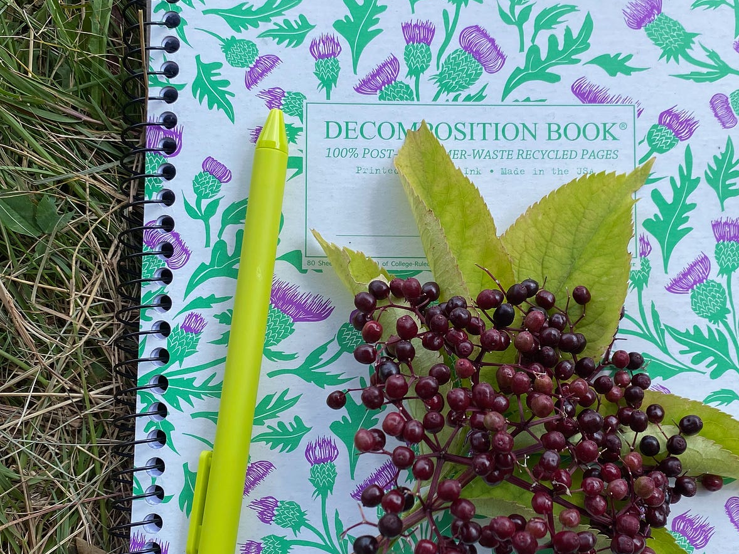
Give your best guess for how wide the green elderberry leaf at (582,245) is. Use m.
0.034 m.

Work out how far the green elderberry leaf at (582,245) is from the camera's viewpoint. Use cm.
27.1 cm.

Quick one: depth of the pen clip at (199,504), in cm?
28.7 cm.

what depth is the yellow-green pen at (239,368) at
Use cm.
28.4 cm.

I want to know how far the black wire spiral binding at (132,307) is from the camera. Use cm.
30.0 cm.

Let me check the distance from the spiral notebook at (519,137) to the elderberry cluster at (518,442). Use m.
0.095 m.

